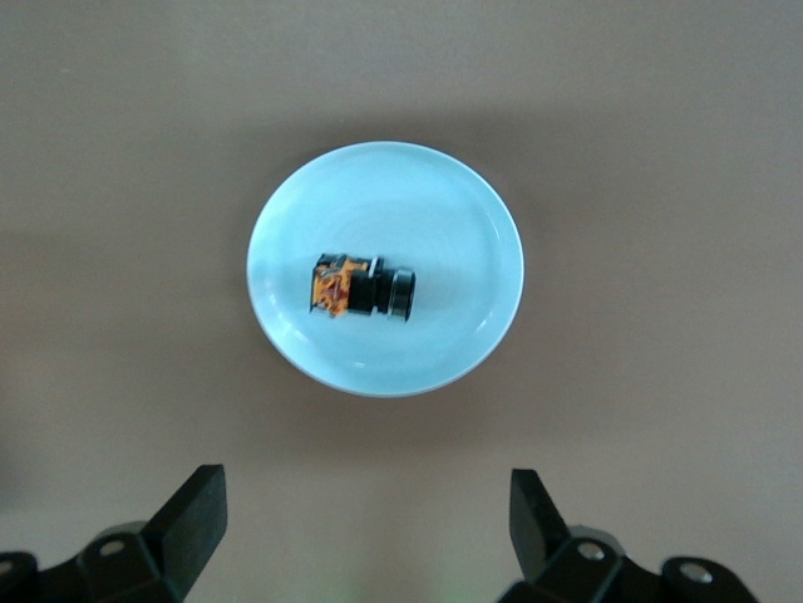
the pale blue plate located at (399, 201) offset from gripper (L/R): Right by 0.9 centimetres.
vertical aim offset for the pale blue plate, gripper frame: Up by 10.7 centimetres.
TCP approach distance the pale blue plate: 16.5 centimetres.
